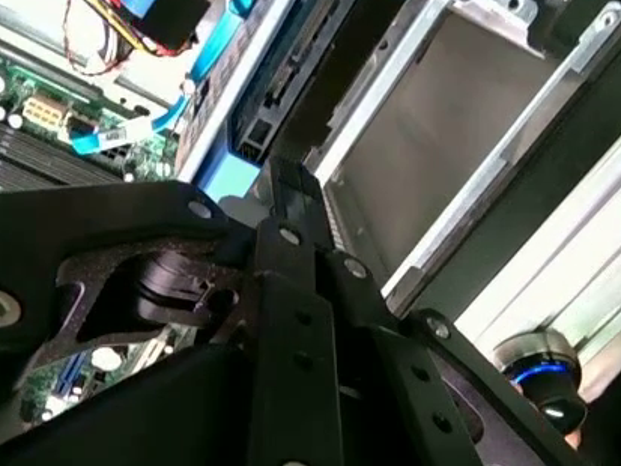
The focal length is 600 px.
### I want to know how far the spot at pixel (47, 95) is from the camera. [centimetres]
30.3

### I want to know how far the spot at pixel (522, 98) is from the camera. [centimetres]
21.6

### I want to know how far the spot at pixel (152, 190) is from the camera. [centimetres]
11.0

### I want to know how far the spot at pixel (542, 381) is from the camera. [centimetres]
43.7

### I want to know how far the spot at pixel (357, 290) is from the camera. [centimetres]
12.3

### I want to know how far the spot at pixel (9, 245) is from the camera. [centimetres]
7.8

